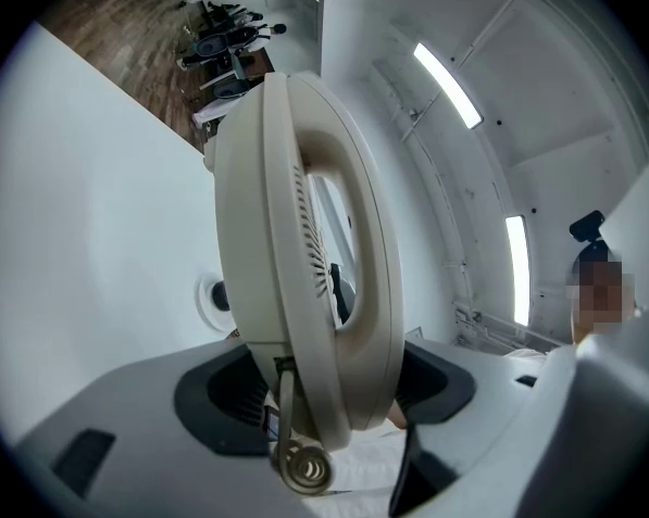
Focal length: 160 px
1. camera to the spot at (417, 126) distance pls
6.2 ft
2. What's the as-the-crow-flies distance from the spot at (417, 126) to the spot at (421, 169)?
2.3 ft
3. Tell me how far into the scene the spot at (436, 178) sits, measured from the camera.
6.5 ft
4. Depth check: which is nearer the camera, the spot at (389, 141) or the spot at (429, 161)?
the spot at (429, 161)
5. How far do you reckon the spot at (429, 161) is from the spot at (436, 178)?
0.9 ft
6. From the camera's point of view, is the spot at (445, 186) more than 5 ft away?
yes
7. How far does the spot at (421, 169) lie from the point of view of this shot?
7.5 ft
8. Please give distance of the spot at (389, 141) from the spot at (258, 168).
10.3 ft
